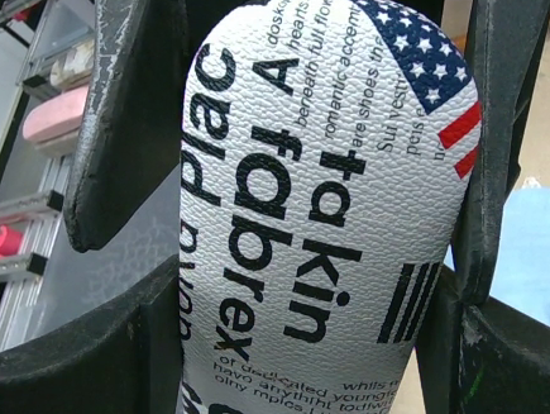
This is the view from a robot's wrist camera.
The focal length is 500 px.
The estimated depth of the surface at [134, 67] from the camera is 12.3 cm.
Measured in 3D, the distance from the surface at [108, 117] to the surface at [142, 252] is 56.8 cm.
The depth of the surface at [225, 339] is 12.3 cm.
Depth-wise, of the surface at [537, 17] and the surface at [536, 136], the nearer is the surface at [537, 17].
From where the picture was taken, the surface at [435, 212] is about 9.7 cm away.
